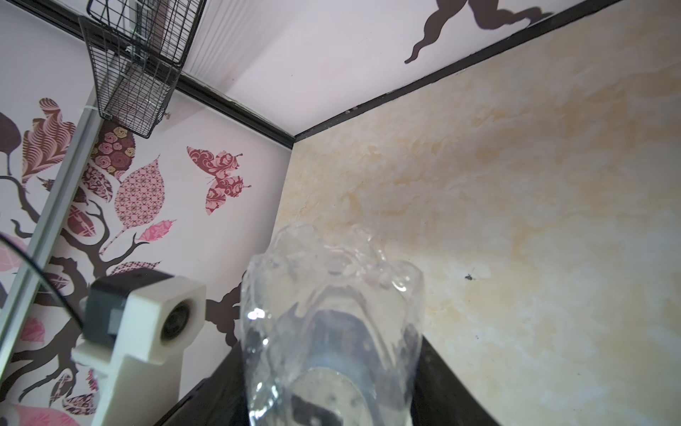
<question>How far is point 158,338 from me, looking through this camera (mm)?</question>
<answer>About 120 mm from the camera.</answer>
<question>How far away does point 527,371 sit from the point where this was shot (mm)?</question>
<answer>227 mm from the camera.</answer>
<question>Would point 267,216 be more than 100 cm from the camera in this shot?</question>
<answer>no</answer>
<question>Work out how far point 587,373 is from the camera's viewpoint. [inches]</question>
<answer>Roughly 7.9 in from the viewpoint.</answer>
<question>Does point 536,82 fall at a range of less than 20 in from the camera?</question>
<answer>yes</answer>
